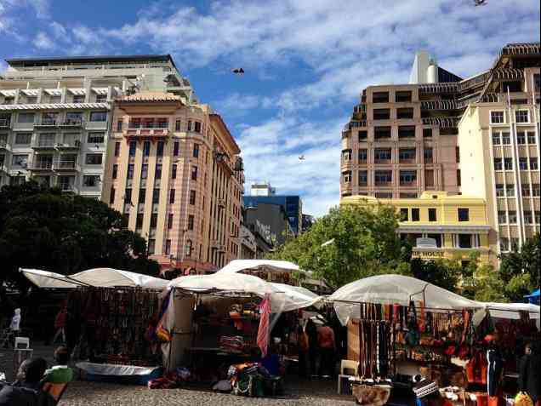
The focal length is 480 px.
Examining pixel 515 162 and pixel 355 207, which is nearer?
pixel 355 207

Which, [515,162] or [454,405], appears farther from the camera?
[515,162]

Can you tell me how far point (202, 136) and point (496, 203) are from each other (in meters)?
31.2

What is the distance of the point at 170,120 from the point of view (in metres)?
53.1

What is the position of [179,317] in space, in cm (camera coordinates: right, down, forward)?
(-231, 288, 1208)

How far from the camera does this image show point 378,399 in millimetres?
10064

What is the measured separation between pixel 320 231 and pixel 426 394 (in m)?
19.3

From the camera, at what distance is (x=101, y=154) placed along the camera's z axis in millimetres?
53858

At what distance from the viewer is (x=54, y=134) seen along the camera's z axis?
55353 millimetres

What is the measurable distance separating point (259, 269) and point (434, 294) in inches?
343

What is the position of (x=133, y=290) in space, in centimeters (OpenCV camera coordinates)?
(-365, 233, 1269)

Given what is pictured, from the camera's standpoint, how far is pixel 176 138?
5265 centimetres

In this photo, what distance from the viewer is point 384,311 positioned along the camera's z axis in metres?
11.7

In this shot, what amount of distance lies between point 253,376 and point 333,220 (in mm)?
18468

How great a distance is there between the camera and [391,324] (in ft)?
38.1

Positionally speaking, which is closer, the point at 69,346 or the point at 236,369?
the point at 236,369

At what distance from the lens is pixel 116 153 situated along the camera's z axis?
53922 millimetres

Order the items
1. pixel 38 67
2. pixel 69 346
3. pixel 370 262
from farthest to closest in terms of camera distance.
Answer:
pixel 38 67 → pixel 370 262 → pixel 69 346

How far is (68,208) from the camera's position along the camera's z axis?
1076 inches

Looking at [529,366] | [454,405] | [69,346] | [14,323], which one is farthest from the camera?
[14,323]

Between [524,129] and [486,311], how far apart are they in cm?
4268

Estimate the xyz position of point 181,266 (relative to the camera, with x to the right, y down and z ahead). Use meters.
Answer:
(-9.13, 6.56, 49.15)

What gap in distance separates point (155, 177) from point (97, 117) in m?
10.9
